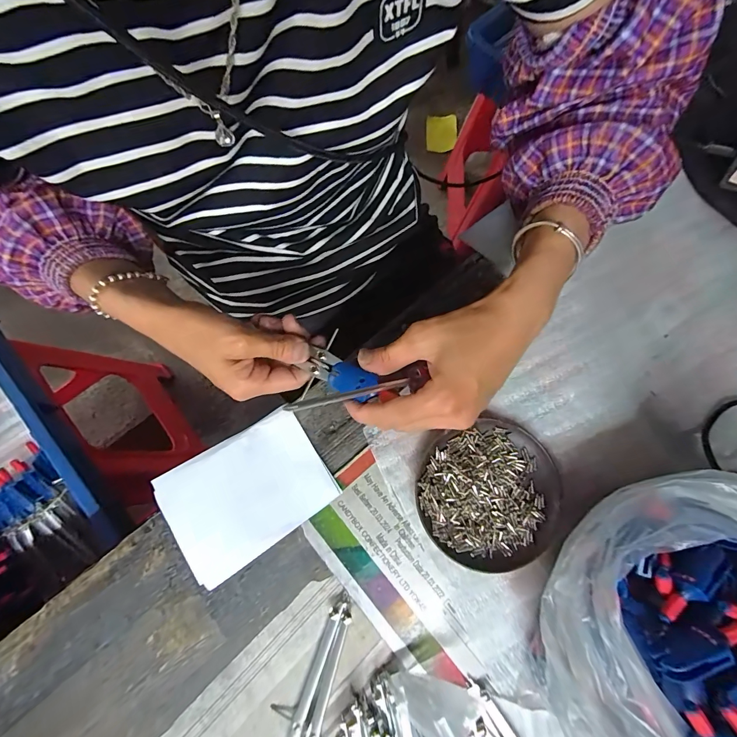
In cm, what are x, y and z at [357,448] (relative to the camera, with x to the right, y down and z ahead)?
(-1.0, 7.1, 33.0)

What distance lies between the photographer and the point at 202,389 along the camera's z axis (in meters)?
0.947

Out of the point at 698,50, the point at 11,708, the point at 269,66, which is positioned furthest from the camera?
the point at 11,708

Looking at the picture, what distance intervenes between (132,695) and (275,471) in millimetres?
189

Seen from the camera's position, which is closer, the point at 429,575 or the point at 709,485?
the point at 709,485

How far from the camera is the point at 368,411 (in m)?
0.259

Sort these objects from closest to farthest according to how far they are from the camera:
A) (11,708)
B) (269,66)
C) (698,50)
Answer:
(269,66) < (698,50) < (11,708)

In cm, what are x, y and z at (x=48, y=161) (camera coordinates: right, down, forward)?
(-18.3, -11.9, 21.3)

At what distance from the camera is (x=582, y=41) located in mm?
223

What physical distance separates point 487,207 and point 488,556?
0.638 m

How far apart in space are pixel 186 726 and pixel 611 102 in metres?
0.535

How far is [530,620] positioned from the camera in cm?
30.0

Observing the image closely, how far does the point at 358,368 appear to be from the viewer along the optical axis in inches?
10.81

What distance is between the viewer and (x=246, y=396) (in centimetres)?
27.7

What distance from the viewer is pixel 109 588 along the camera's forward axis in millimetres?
294

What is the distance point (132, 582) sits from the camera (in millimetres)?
296

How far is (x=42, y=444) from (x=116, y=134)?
1.120 feet

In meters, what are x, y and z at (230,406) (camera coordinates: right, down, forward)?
(-0.344, 0.094, 0.929)

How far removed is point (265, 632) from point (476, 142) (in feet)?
3.604

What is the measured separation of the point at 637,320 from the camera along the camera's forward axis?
34.9 centimetres

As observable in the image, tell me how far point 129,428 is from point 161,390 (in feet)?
0.752

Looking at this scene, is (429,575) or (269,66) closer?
(269,66)

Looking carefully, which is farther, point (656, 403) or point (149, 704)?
point (656, 403)
